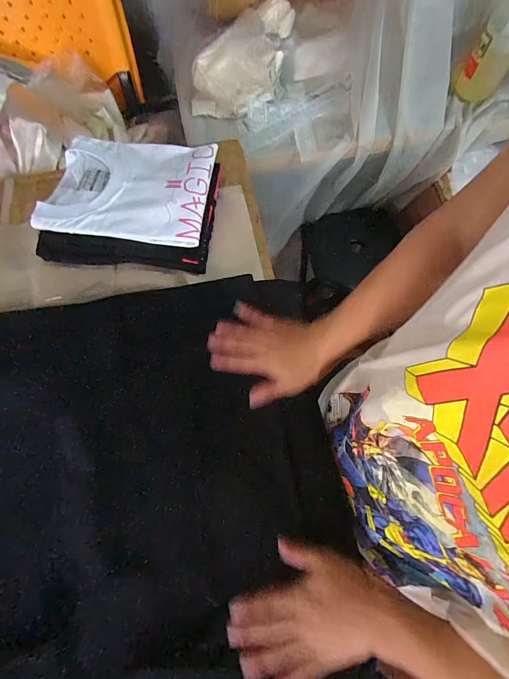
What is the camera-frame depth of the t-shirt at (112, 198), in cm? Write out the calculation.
Edges: (38, 202), (202, 221)
Real size across the view ≈ 26.9 cm
Size in the image = √((202 - 38)² + (221 - 202)²) = 165 px
Focal length ≈ 330 px
Depth = focal length × real size / size in the image = 330 × 26.9 / 165 = 53.8 cm
